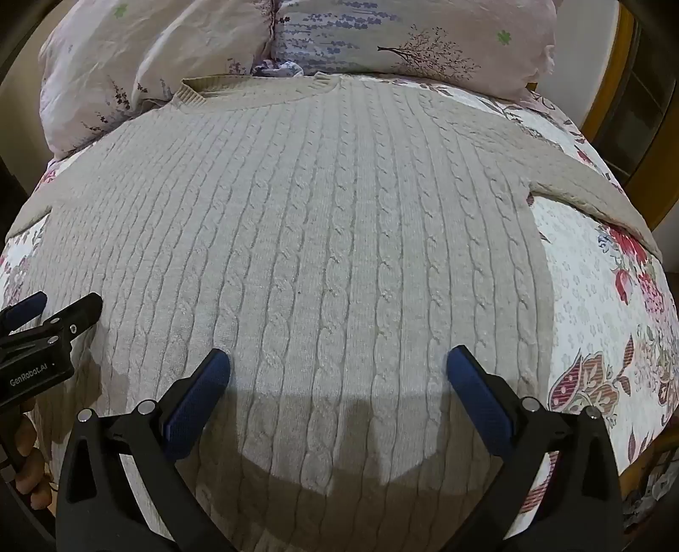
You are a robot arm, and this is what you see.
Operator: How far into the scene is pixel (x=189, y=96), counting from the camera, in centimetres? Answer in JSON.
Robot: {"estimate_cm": 26}
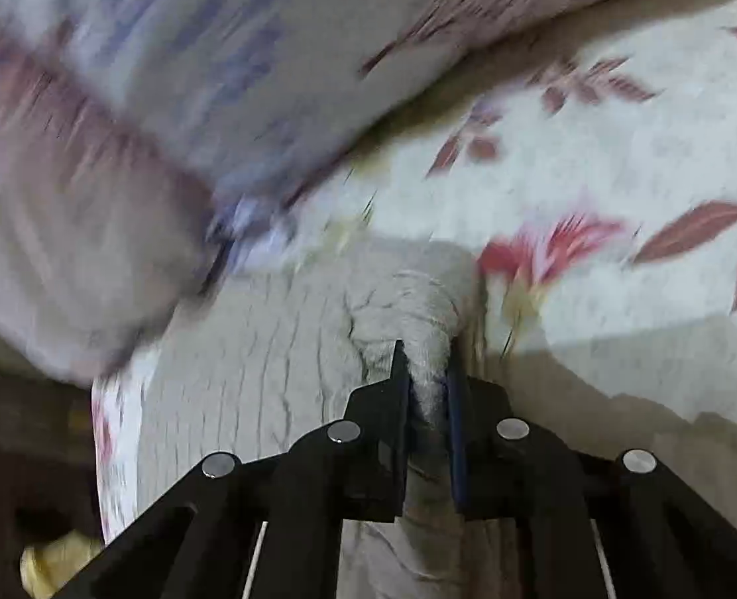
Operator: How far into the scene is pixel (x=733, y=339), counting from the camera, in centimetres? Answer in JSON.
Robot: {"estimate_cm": 10}
